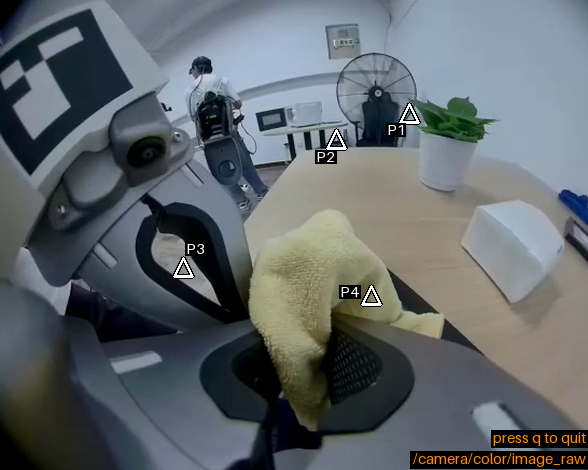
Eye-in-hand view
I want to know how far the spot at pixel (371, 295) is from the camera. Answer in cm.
9.1

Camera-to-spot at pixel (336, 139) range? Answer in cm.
230.9

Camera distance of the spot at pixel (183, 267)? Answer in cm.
138.4

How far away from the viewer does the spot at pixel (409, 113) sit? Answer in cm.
137.6

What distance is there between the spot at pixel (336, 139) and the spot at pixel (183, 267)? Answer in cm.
265.9

